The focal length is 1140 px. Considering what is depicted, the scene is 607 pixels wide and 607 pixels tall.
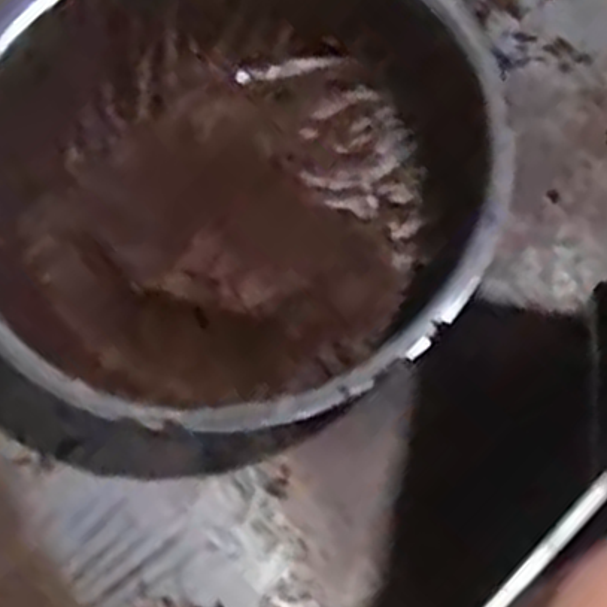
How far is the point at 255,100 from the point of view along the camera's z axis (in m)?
0.865

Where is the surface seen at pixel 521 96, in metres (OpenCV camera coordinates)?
(0.169, -0.161, 0.870)

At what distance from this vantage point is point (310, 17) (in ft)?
2.782

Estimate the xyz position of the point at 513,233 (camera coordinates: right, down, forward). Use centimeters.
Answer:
(15.5, -5.2, 83.5)

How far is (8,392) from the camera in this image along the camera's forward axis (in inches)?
31.19

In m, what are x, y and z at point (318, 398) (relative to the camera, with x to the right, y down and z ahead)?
(0.009, 0.053, 0.646)

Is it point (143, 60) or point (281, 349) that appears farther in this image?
point (143, 60)

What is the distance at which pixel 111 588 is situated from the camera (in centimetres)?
75.2

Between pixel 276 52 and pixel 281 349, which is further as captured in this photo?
pixel 276 52

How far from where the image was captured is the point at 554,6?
0.884 metres

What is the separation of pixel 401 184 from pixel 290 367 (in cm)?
17.1

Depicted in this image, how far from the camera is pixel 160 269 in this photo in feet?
2.435

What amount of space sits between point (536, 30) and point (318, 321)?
31.4 centimetres

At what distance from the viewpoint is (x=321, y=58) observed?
86.3cm

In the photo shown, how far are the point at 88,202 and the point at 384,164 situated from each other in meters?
0.216

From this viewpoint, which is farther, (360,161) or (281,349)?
(360,161)

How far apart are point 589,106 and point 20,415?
0.471 meters

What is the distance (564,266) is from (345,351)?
17.7 centimetres

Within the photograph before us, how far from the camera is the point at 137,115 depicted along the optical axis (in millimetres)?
863

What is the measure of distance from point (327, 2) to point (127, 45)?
5.92 inches

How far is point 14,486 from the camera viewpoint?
2.564 feet
